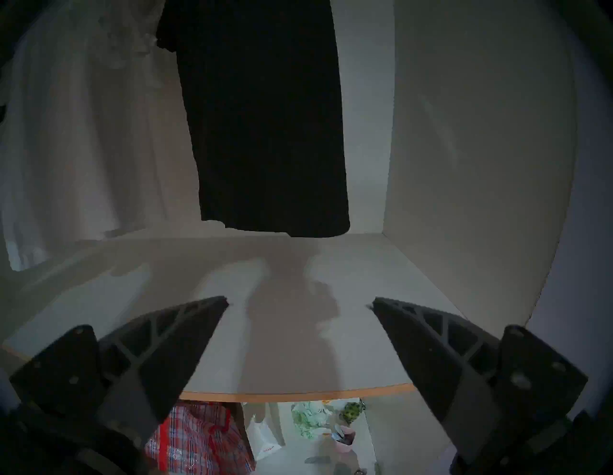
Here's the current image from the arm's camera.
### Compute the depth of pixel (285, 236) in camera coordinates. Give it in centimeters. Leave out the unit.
75.9

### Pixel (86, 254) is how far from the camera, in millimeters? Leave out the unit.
628

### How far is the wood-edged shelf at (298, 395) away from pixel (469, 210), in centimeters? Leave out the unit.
39.1

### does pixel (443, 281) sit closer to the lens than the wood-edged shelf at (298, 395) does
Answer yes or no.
No

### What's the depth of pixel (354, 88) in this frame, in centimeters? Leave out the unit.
59.8

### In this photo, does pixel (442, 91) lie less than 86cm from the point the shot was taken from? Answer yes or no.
Yes

